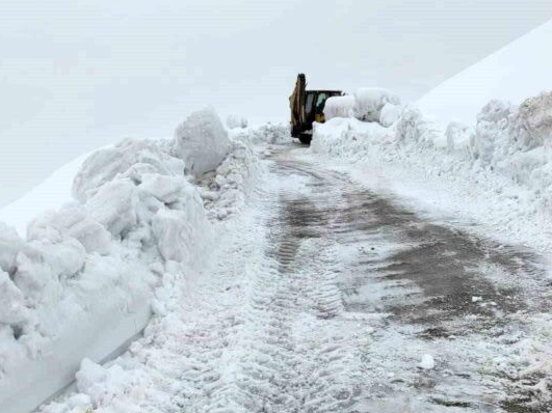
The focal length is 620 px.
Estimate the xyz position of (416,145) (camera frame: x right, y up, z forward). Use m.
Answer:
(3.06, 1.33, 13.37)

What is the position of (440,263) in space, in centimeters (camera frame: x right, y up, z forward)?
(165, -57, 613)

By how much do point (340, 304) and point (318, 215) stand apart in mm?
3629

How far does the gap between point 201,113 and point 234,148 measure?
3.31 ft

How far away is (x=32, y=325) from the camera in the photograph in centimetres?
394

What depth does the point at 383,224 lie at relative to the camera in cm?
789

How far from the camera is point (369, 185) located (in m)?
11.1

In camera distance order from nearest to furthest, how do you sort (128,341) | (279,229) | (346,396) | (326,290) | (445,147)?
(346,396)
(128,341)
(326,290)
(279,229)
(445,147)

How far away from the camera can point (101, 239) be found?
534 centimetres

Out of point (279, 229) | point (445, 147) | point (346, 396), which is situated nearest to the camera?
point (346, 396)

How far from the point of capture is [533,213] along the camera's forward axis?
7.42 m

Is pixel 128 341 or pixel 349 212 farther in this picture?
pixel 349 212

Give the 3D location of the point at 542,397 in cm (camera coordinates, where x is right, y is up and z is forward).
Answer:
(158, -114, 361)

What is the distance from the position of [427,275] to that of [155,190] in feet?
9.89

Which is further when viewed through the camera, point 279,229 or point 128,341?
point 279,229

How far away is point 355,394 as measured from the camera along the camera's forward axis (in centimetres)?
382

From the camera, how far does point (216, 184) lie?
1017cm

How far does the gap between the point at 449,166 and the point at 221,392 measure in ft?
26.4

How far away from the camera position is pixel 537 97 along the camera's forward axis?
30.4ft

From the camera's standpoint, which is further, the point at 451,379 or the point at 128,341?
the point at 128,341

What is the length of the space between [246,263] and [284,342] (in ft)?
6.71

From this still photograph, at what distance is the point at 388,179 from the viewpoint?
11667 millimetres

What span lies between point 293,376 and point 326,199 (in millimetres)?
6071
